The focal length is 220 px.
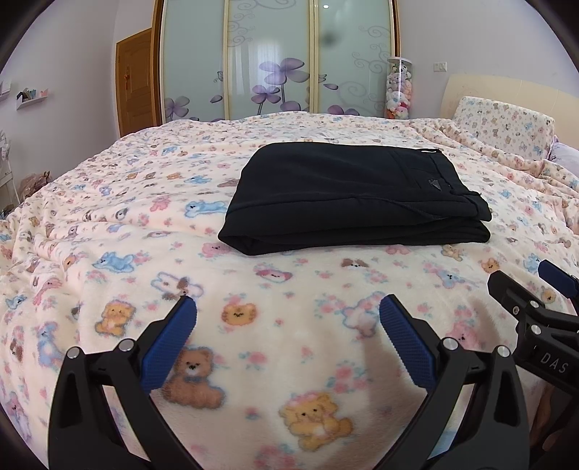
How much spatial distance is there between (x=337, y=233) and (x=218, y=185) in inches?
8.09

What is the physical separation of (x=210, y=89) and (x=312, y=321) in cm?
234.6

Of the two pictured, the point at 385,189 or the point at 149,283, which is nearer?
the point at 149,283

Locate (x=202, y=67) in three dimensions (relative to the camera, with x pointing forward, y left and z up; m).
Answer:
(1.591, 0.849, 1.660)

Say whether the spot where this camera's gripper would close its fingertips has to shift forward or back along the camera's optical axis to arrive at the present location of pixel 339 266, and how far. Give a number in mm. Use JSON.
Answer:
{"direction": "forward", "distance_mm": 41}

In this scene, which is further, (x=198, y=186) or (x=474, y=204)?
(x=198, y=186)

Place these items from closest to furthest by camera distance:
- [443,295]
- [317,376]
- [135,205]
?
[317,376] → [443,295] → [135,205]

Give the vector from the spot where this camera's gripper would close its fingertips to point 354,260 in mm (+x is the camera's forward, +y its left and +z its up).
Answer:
(47, -54, 15)

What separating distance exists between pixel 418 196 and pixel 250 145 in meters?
0.418

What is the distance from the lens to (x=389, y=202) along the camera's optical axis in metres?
0.186

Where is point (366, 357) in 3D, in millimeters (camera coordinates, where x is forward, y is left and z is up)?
(99, -40, -63)

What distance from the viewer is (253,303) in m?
0.135

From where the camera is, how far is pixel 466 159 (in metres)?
0.514

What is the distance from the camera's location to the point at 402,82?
4.897 ft

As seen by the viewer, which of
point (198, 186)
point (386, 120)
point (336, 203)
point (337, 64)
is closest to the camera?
point (336, 203)

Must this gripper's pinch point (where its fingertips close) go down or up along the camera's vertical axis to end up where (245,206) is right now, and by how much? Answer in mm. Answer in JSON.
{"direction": "up", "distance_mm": 63}

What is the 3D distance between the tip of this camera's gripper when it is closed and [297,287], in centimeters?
2.0

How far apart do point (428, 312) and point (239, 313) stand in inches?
4.78

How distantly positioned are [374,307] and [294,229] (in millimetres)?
94

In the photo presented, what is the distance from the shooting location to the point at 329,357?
10.1cm

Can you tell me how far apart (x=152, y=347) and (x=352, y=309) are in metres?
0.111

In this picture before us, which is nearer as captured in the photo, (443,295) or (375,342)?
(375,342)

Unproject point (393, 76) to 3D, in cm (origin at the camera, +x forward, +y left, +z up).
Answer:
(151.0, -98.4, 150.1)

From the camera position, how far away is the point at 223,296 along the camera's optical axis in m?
0.141

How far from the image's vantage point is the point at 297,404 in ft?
0.265

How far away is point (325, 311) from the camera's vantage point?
0.128 m

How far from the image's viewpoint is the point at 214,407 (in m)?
0.077
